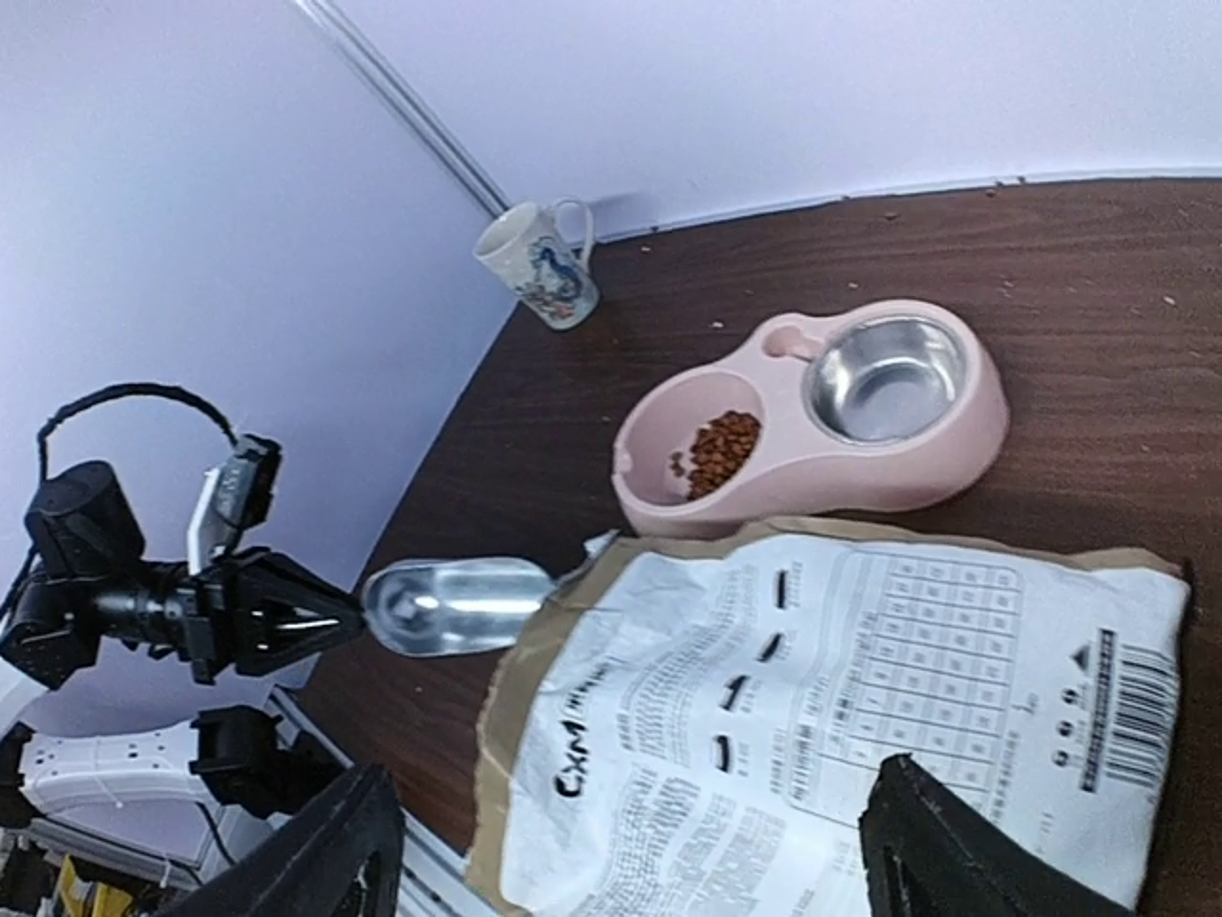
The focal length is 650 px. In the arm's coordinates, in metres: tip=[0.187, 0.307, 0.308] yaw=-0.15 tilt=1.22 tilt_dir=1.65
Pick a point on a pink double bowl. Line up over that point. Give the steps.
Pink double bowl: pixel (875, 400)
Spot straight below the gripper: (922, 864)
Offset right in the image ~ 0.049 m (as if seen from straight overhead; perspective puts the point's pixel left of the landing spot)
Offset up in the image ~ 0.312 m
Image right, in the arm's axes = (cos(yaw), sin(yaw)) = (cos(-0.15), sin(-0.15)) = (0.989, -0.149)
Image up, in the arm's axes = (-sin(yaw), cos(yaw)) = (0.149, 0.989)
Move = offset right * image right + offset up * image up = 0.049 * (0.989, -0.149) + 0.312 * (0.149, 0.989) = (0.095, 0.301) m
Goal = tip + move = (0.187, 0.307) + (0.095, 0.301) = (0.282, 0.608) m
Length of the move = sqrt(0.095**2 + 0.301**2) = 0.316 m
Lined up before moving (within 0.02 m)? 0.316 >= 0.02, so no
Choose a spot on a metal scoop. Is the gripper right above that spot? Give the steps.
Metal scoop: pixel (426, 606)
Spot straight below the gripper: (922, 864)
Offset right in the image ~ -0.216 m
Offset up in the image ~ 0.159 m
Image right, in the arm's axes = (cos(yaw), sin(yaw)) = (cos(-0.15), sin(-0.15)) = (0.989, -0.149)
Image up, in the arm's axes = (-sin(yaw), cos(yaw)) = (0.149, 0.989)
Move = offset right * image right + offset up * image up = -0.216 * (0.989, -0.149) + 0.159 * (0.149, 0.989) = (-0.190, 0.189) m
Goal = tip + move = (0.187, 0.307) + (-0.190, 0.189) = (-0.003, 0.496) m
Length of the move = sqrt((-0.190)**2 + 0.189**2) = 0.268 m
Lined up (within 0.02 m)? 0.268 >= 0.02, so no
